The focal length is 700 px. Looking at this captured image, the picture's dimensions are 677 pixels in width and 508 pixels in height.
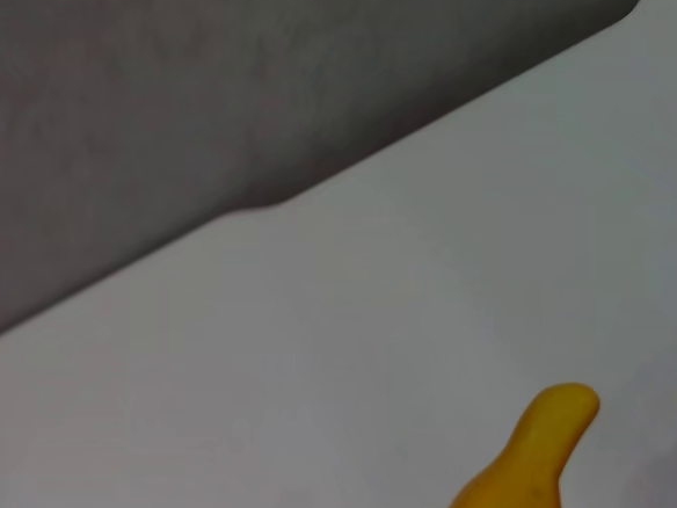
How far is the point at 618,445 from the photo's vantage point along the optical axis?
1.086 feet

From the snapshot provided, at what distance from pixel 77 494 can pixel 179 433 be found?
69 mm

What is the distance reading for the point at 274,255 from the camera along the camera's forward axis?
0.501 metres

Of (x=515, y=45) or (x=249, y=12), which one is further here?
(x=515, y=45)

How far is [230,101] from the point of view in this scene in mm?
496

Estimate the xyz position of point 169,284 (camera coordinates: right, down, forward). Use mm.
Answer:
(-123, 22, 514)

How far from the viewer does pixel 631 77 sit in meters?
0.506

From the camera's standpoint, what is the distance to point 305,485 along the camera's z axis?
37.1cm

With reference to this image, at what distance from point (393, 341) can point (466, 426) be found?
0.235 feet

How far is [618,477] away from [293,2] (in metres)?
0.346

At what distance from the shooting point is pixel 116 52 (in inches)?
17.44

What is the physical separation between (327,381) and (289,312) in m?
0.064

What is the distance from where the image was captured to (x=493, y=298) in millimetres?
412

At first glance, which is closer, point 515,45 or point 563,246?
point 563,246

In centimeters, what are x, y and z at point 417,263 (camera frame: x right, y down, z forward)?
(5.1, 0.6, 45.1)

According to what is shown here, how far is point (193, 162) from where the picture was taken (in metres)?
0.513

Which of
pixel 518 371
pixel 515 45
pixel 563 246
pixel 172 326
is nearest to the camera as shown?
pixel 518 371

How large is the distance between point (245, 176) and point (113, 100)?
116mm

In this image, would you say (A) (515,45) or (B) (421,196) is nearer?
(B) (421,196)

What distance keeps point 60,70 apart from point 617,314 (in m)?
0.354

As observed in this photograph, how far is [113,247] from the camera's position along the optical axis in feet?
1.715

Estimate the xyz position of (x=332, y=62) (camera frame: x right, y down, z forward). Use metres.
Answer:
(-0.005, -0.139, 0.516)

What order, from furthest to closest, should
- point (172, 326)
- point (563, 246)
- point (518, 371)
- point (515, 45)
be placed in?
point (515, 45), point (172, 326), point (563, 246), point (518, 371)
